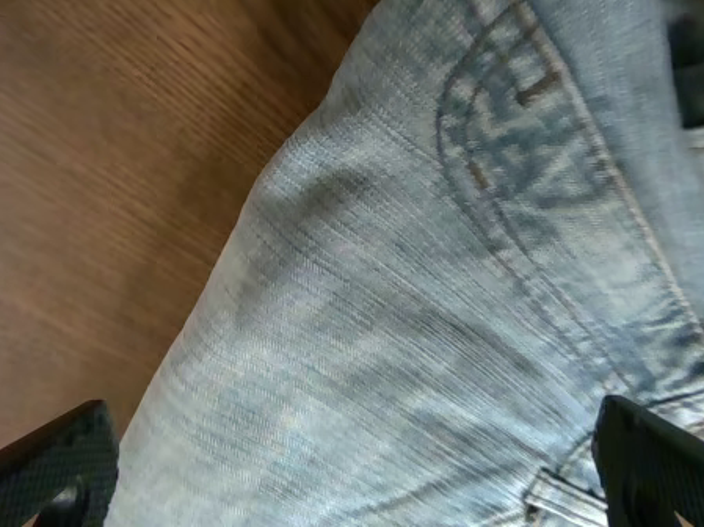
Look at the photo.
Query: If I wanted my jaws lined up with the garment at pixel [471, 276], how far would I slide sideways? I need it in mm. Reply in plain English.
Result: Seen from the wrist camera, the garment at pixel [471, 276] is offset from the fingertips by 30 mm to the right.
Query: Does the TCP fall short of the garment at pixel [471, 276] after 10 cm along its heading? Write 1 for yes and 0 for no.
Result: 0
